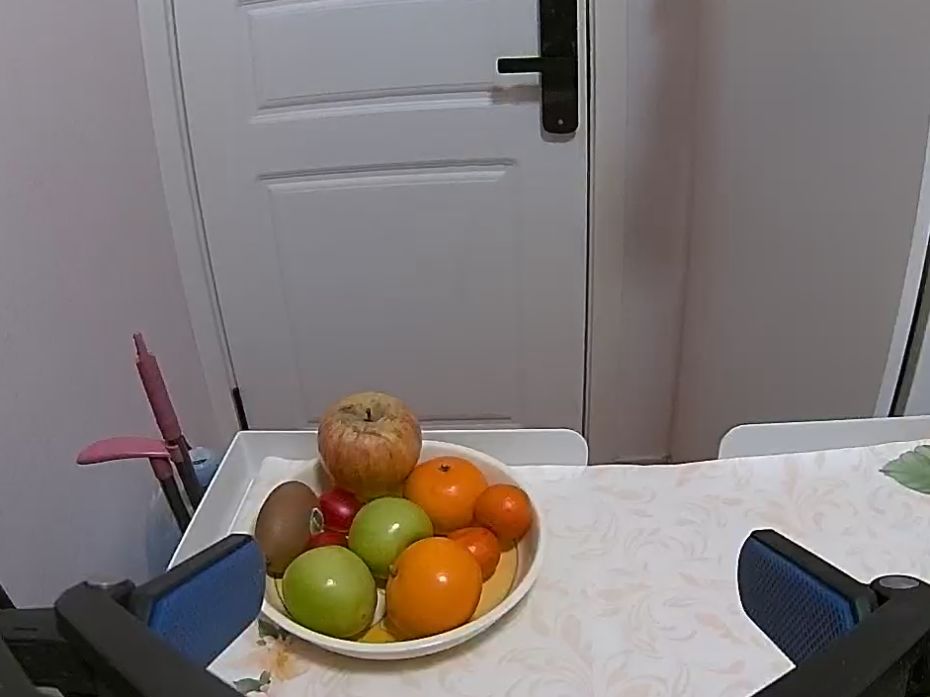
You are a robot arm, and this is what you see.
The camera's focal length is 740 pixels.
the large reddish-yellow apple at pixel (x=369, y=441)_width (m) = 0.069
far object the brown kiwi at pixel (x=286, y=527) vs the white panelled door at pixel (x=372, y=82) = white panelled door
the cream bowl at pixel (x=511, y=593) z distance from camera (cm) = 41.0
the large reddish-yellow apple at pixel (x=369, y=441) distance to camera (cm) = 46.9
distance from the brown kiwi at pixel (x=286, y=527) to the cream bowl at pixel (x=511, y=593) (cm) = 14.8
